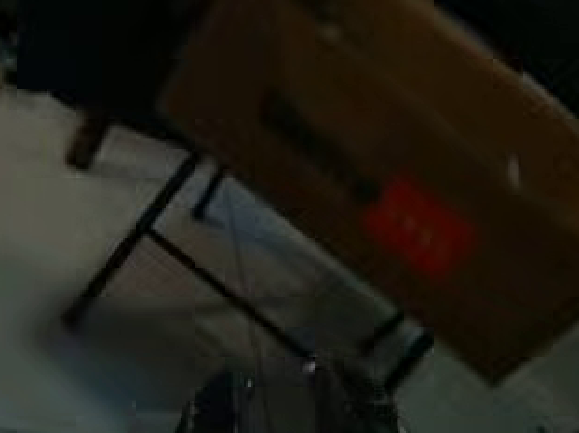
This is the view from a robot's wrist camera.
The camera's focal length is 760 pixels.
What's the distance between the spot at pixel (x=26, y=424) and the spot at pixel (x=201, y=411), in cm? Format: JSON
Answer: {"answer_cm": 90.1}
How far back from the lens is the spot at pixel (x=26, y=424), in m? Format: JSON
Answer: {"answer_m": 0.905}
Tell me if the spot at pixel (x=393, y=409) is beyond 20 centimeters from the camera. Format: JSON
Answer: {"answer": false}
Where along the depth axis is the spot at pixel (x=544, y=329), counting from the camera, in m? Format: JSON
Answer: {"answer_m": 0.790}
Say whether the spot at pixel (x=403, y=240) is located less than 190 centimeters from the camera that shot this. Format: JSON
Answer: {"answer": true}
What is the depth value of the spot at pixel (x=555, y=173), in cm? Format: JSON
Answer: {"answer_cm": 97.6}
